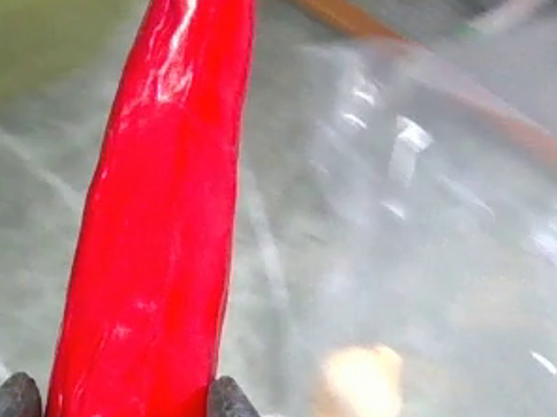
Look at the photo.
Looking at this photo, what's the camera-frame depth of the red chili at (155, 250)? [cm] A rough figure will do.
13 centimetres
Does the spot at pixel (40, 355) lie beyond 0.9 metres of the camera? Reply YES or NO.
NO
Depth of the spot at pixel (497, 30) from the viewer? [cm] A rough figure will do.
66 centimetres
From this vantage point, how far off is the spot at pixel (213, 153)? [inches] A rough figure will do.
6 inches
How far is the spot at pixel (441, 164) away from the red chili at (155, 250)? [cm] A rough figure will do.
49 centimetres
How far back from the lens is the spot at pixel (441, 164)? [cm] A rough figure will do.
61 centimetres
